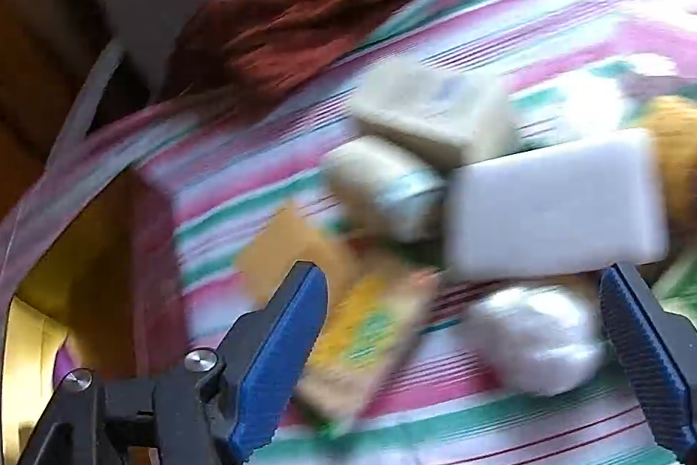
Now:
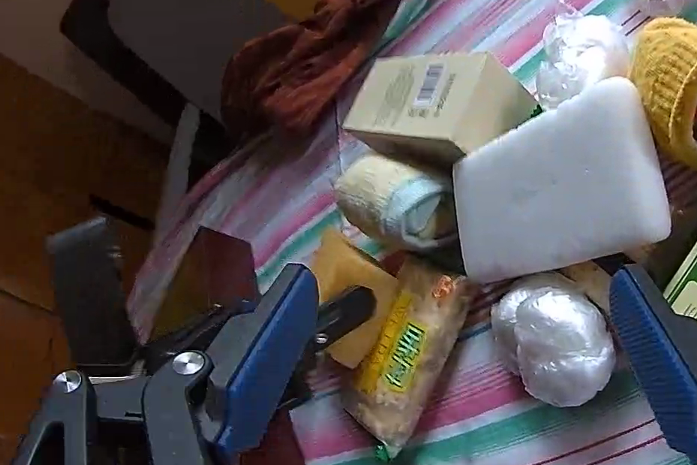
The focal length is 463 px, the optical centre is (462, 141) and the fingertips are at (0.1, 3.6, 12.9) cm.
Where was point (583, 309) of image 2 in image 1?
[580, 309]
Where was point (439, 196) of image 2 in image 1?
[436, 193]
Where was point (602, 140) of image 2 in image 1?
[618, 175]
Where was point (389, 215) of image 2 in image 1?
[382, 201]
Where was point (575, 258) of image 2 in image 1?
[575, 267]
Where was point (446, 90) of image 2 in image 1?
[463, 101]
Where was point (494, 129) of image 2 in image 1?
[499, 146]
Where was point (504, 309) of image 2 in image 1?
[488, 304]
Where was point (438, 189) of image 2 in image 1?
[437, 187]
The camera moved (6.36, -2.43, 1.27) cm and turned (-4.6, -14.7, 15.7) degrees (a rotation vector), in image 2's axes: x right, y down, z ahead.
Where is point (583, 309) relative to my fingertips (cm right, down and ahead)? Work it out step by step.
Same point in image 1: (580, 309)
Lens distortion: large, but it has little effect on this depth
With the camera's turn undone = (580, 309) rotated by (4.6, 14.7, -15.7) degrees = (755, 227)
Shift in x = 755 - 583 = 172 px
Pixels from centre = 755 - 462 = 293 px
Depth = (focal length · move right - pixels from centre · move ahead) / shift = (463 · 6.36 - 293 · 1.27) / 172 = (2944.68 - 372.11) / 172 = 2572.57 / 172 = 15.0 cm
Right of the camera ≈ 4.2 cm
Down from the camera ≈ 5.8 cm
From the fingertips = (right, down, depth) - fingertips = (4.2, 5.8, 15.0) - (0.1, 3.6, 12.9) = (4.1, 2.2, 2.1) cm
Would closing now pinch that exact spot? no
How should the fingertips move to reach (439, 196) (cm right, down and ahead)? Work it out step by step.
Same point in image 1: (436, 193)
Lens distortion: small
With the camera's turn undone = (436, 193) rotated by (4.6, 14.7, -15.7) degrees = (565, 145)
Shift in x = 565 - 439 = 126 px
Pixels from centre = 565 - 462 = 103 px
Depth = (focal length · move right - pixels from centre · move ahead) / shift = (463 · 6.36 - 103 · 1.27) / 126 = (2944.68 - 130.81) / 126 = 2813.87 / 126 = 22.3 cm
Right of the camera = (x - centre x) · depth / focal length = (439 - 462) · 22.3 / 463 = -1.1 cm
Down from the camera = (y - centre y) · depth / focal length = (196 - 141) · 22.3 / 463 = 2.6 cm
From the fingertips = (right, down, depth) - fingertips = (-1.1, 2.6, 22.3) - (0.1, 3.6, 12.9) = (-1.2, -1.0, 9.4) cm
Would closing now pinch that exact spot? no
